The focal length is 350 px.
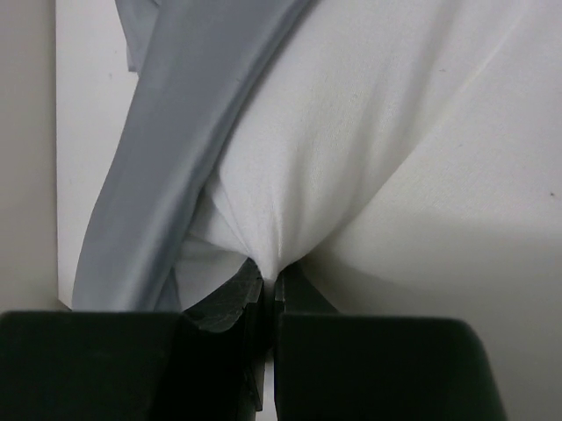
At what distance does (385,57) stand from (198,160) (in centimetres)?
8.0

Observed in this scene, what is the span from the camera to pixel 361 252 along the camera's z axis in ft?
0.465

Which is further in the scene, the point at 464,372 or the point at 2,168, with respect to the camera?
the point at 2,168

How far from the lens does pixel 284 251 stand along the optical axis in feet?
0.390

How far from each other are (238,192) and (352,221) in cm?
4.8

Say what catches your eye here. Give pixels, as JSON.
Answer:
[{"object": "grey pillowcase", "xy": [167, 149]}]

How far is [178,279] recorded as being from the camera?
0.161 meters

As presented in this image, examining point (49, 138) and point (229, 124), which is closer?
point (229, 124)

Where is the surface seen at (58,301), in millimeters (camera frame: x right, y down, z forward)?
(-438, 177, 647)

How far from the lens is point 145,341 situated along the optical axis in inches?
1.26

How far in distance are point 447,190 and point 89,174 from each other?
0.545 meters

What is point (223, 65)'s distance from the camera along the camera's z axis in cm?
13.6

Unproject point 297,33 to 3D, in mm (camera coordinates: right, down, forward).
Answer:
(3, -63, 124)

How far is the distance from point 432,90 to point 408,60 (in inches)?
0.56

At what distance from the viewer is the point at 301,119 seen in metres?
0.121

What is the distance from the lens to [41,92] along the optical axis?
21.55 inches

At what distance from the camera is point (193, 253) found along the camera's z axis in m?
0.156
